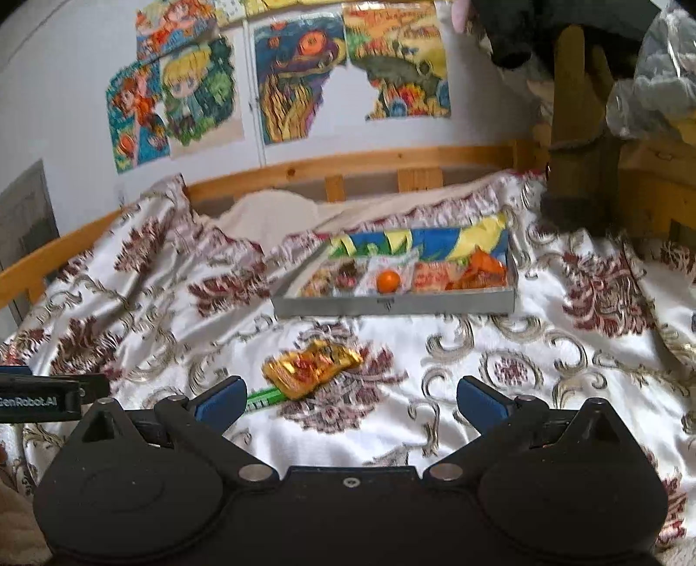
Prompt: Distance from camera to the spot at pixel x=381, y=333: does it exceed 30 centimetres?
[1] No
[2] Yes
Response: 2

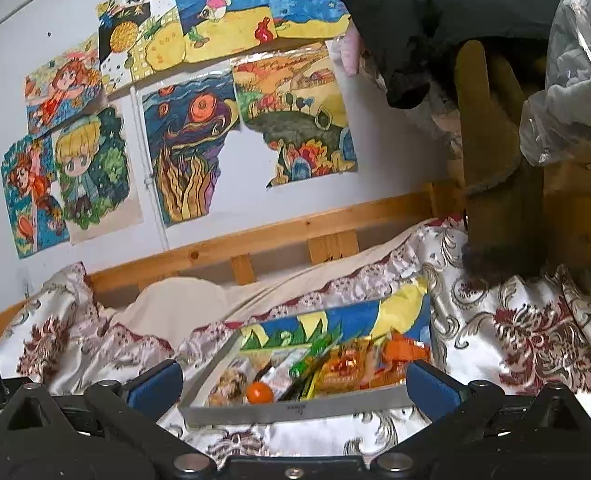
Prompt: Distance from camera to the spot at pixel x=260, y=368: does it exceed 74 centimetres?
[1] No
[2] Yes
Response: 1

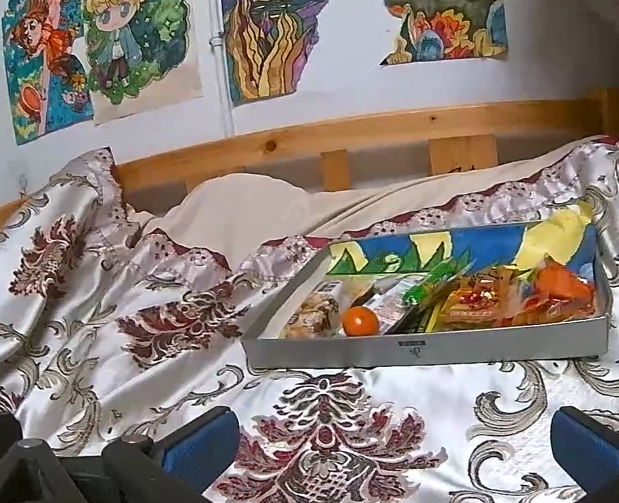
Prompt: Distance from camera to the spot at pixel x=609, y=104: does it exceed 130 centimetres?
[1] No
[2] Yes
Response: 1

